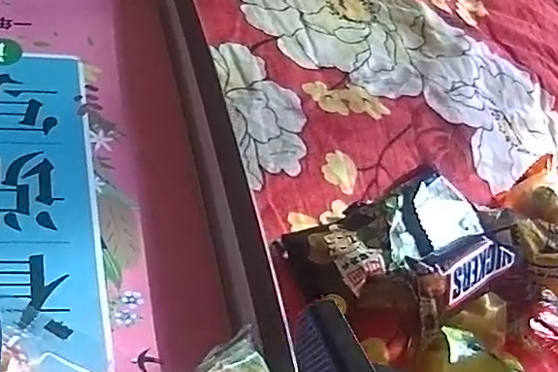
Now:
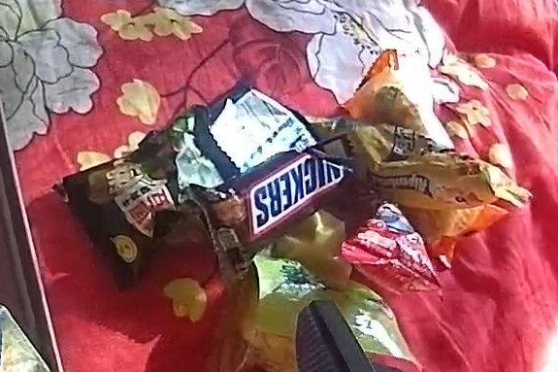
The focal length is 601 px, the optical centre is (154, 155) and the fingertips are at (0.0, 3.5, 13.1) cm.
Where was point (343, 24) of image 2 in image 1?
[497, 122]
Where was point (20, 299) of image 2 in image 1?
[263, 346]
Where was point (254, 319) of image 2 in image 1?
out of view
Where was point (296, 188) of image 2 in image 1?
[481, 269]
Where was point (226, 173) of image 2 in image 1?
[424, 249]
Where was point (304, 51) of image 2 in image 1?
[469, 143]
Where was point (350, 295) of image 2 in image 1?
[504, 364]
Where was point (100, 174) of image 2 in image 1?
[318, 236]
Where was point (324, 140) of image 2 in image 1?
[493, 228]
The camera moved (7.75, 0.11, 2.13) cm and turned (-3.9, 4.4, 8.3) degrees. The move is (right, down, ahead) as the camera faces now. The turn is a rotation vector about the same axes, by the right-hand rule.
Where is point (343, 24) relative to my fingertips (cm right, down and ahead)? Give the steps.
In image 1: (497, 122)
Lens distortion: too large to triangulate
Estimated depth: about 33.2 cm
Right of the camera: about 11.0 cm
Down from the camera: about -7.6 cm
From the fingertips = (right, down, depth) - fingertips = (11.0, -7.6, 33.2) - (0.0, 3.5, 13.1) = (11.0, -11.1, 20.1) cm
Is that point where the fingertips would close? no
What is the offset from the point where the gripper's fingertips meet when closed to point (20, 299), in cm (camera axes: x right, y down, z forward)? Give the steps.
In image 1: (263, 346)
Lens distortion: small
With the camera's turn undone = (263, 346) rotated by (3.9, -4.4, -8.3) degrees = (237, 286)
Disparity in x = 237 - 20 = 217 px
Pixels from centre = 237 - 154 = 83 px
Depth = (focal length * move right - pixels from centre * move ahead) / disparity = (601 * 7.75 - 83 * 2.13) / 217 = (4657.75 - 176.79) / 217 = 4480.96 / 217 = 20.6 cm
Right of the camera: about -4.7 cm
Down from the camera: about 5.1 cm
From the fingertips = (right, down, depth) - fingertips = (-4.7, 5.1, 20.6) - (0.0, 3.5, 13.1) = (-4.7, 1.6, 7.5) cm
Is that point where the fingertips would close? no
